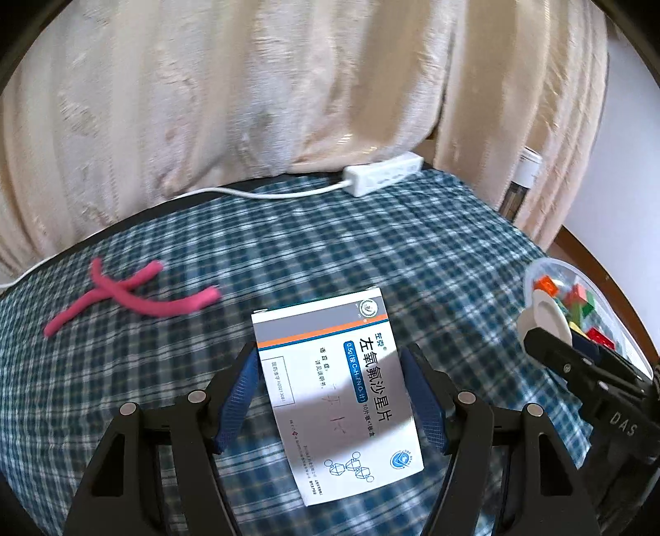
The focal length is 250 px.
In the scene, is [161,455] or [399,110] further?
[399,110]

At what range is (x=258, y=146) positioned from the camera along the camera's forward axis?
32.6cm

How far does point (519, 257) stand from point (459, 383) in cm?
24.4

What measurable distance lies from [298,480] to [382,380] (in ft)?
0.207

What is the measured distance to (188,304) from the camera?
0.721 ft

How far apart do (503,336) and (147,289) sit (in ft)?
1.320

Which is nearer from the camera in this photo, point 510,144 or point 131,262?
point 131,262

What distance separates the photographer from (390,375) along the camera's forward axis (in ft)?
0.357

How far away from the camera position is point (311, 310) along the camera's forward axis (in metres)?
0.114

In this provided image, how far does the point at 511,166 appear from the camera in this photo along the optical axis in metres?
0.433

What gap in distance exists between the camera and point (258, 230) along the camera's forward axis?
12.50 inches

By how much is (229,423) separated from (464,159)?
0.659 m

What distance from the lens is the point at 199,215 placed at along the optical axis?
1.122 feet

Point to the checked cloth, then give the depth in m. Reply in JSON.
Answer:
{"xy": [371, 231], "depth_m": 0.327}

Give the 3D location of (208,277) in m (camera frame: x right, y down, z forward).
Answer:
(-0.137, -0.002, 0.260)

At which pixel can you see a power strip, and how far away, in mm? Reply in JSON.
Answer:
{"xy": [384, 173], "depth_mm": 393}

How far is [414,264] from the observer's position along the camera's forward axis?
28.7cm

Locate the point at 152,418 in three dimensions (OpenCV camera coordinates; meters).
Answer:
(-0.061, 0.048, 0.061)

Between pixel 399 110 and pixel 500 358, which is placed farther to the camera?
pixel 399 110

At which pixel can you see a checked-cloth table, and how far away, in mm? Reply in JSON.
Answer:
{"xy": [413, 231], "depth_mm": 332}
